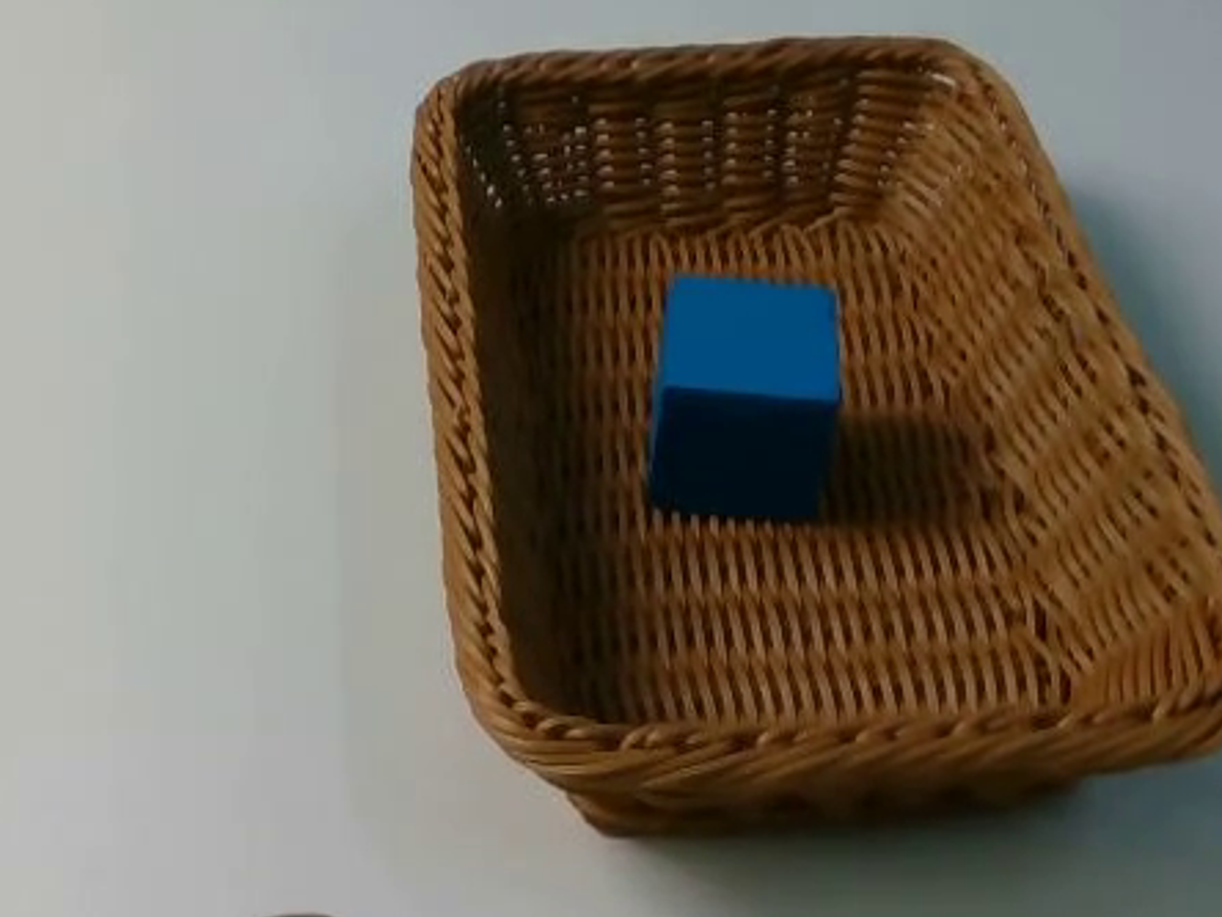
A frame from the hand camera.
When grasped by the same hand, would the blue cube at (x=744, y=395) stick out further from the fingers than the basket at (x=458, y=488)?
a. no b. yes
a
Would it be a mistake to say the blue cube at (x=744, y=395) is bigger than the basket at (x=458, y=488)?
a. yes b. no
a
